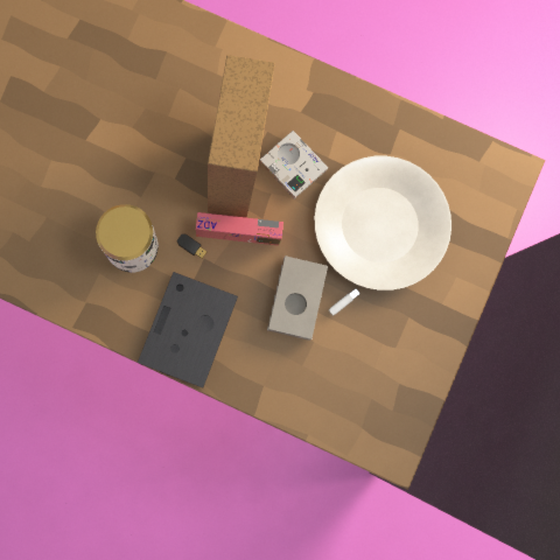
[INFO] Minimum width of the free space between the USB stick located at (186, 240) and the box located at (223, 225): 0.7 centimetres
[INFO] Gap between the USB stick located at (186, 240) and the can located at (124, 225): 2.7 centimetres
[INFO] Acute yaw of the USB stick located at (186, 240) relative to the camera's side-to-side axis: 34 degrees
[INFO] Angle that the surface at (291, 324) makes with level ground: 0 degrees
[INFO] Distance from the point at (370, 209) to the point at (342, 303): 14.4 centimetres
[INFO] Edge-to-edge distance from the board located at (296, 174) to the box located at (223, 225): 4.9 centimetres
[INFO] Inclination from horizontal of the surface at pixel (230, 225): 1 degree
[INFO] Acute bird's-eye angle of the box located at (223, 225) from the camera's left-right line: 6 degrees
